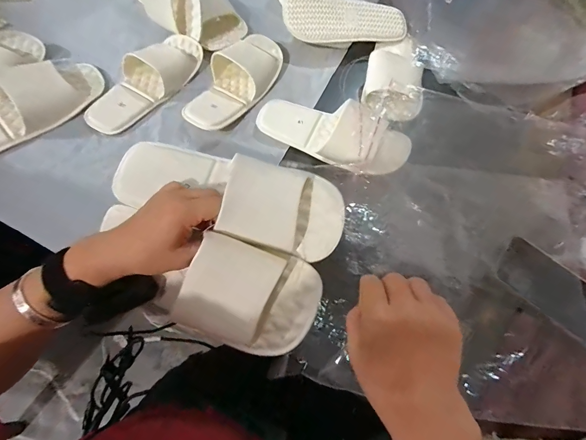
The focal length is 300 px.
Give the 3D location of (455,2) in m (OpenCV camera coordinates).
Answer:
(0.323, -0.431, 0.603)

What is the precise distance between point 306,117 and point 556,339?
1.484 feet

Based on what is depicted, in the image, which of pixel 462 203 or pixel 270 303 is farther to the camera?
pixel 462 203

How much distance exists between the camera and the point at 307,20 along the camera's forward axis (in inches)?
22.84

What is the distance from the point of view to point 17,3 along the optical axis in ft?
2.072

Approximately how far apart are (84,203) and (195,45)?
34.1 cm

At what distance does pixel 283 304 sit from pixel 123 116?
0.414 m

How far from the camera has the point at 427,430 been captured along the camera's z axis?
0.684 ft

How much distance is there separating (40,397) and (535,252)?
1329 millimetres

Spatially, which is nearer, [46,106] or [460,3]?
[46,106]

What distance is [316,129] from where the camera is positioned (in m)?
0.502

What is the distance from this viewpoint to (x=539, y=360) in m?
0.358

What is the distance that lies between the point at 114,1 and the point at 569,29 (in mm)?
906

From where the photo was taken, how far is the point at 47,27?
2.069ft

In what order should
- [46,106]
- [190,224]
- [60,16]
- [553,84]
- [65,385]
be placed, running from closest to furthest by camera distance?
1. [190,224]
2. [46,106]
3. [553,84]
4. [60,16]
5. [65,385]

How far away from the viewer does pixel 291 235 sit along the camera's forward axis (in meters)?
0.329

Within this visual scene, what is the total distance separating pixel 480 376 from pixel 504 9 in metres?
0.664

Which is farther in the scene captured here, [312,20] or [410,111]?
[312,20]

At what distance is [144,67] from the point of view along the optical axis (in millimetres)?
534

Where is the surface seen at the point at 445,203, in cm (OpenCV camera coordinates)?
(21.5, -2.4, 42.9)

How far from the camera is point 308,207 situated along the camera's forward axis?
0.363 metres

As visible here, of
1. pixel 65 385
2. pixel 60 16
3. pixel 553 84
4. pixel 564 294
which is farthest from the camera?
pixel 65 385

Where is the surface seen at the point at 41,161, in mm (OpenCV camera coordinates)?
(-385, -89, 467)
